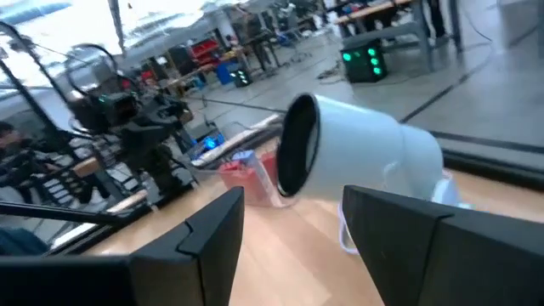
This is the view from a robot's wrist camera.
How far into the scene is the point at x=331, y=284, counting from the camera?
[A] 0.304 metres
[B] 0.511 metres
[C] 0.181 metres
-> [A]
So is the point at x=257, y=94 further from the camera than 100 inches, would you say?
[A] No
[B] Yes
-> [B]
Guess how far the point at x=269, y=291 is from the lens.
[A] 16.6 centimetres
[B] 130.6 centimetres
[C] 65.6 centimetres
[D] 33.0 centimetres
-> [D]
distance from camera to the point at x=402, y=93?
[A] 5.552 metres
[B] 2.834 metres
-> [B]
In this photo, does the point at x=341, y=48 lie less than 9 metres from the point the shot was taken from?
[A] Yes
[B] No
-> [A]
